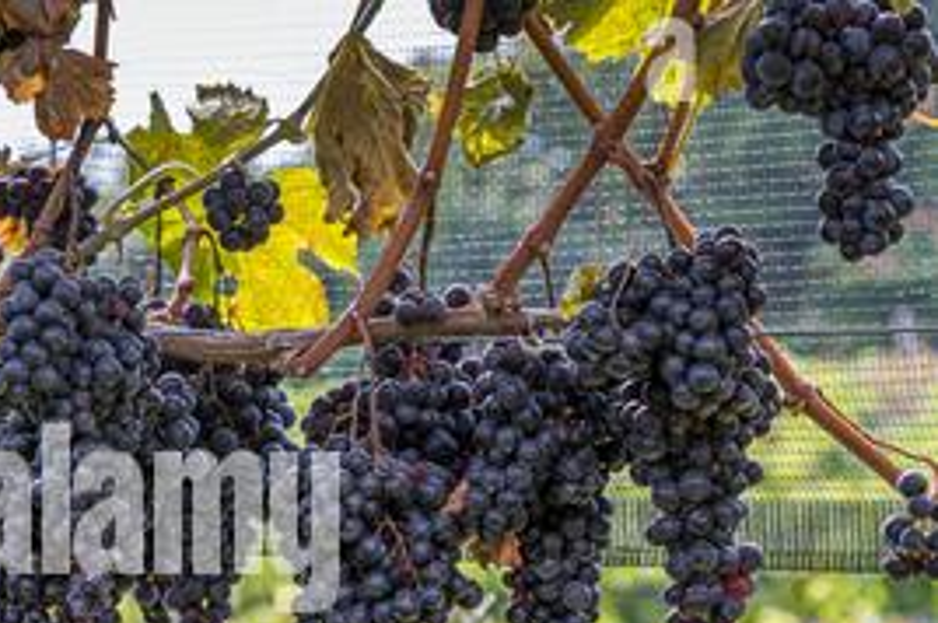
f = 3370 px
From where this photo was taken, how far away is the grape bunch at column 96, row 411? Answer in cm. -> 143.1
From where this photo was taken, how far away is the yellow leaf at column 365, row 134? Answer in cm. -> 152.5
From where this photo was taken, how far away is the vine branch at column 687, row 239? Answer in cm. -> 148.0
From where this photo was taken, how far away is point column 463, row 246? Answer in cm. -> 198.5
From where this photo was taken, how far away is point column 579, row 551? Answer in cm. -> 148.5
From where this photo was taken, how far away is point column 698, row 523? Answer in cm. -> 143.5
